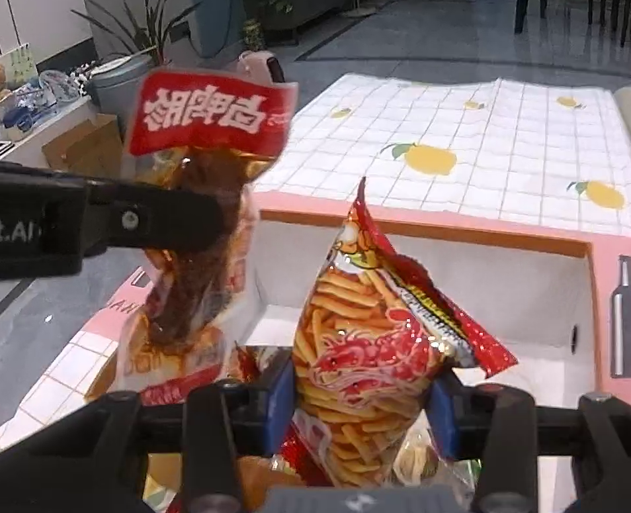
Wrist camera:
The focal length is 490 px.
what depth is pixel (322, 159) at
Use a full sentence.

The z-distance from the camera to pixel (322, 159) is 719 mm.

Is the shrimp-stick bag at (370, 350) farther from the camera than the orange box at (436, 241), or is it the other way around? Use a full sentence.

Of the shrimp-stick bag at (370, 350) and the orange box at (436, 241), the camera is farther from the orange box.

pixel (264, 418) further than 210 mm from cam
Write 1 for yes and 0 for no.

0

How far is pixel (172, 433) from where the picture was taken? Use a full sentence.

The scene depth at pixel (172, 433) is 88 mm.

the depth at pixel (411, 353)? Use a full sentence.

Measured from the camera, pixel (411, 353) is 116 mm away.

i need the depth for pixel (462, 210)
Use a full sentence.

The distance between the lens and pixel (462, 210) is 560 mm.

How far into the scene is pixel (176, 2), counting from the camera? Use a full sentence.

The scene depth at pixel (176, 2) is 2308 mm.

